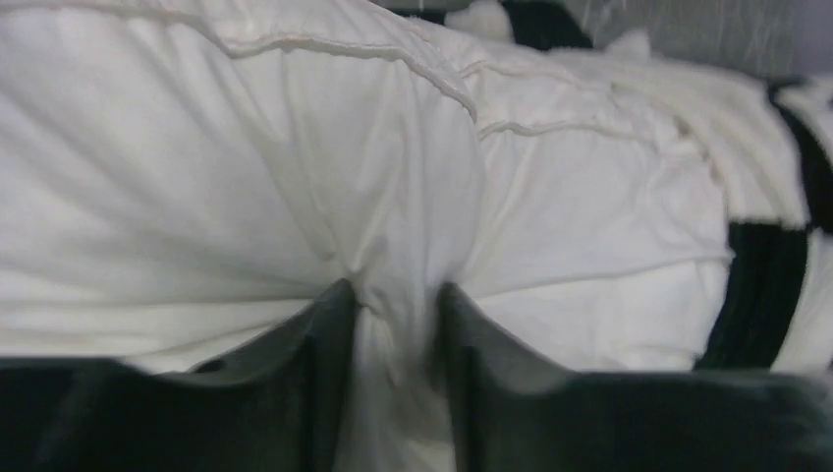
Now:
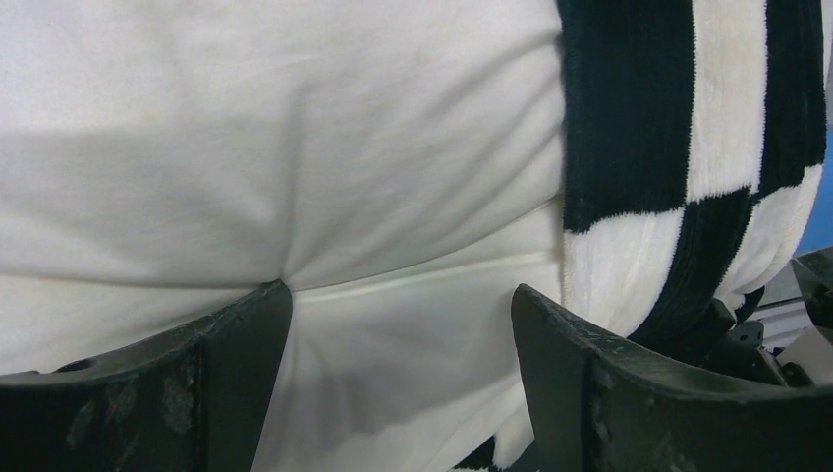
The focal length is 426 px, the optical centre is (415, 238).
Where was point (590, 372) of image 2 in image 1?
on the gripper
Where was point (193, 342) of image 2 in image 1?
on the gripper
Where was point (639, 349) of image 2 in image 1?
on the gripper
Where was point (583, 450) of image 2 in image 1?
on the gripper
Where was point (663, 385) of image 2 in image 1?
on the gripper
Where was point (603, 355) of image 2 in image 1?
on the gripper
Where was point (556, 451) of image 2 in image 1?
on the gripper
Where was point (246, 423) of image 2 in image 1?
on the gripper
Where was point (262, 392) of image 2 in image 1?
on the gripper
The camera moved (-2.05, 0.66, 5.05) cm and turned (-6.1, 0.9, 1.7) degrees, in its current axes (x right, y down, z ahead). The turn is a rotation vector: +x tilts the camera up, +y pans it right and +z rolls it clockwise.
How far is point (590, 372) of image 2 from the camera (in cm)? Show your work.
Match in image 1: it moves with the camera, so can't triangulate
Estimated depth ≈ 8.0 cm
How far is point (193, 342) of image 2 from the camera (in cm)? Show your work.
Match in image 1: it moves with the camera, so can't triangulate
Estimated depth ≈ 8.8 cm
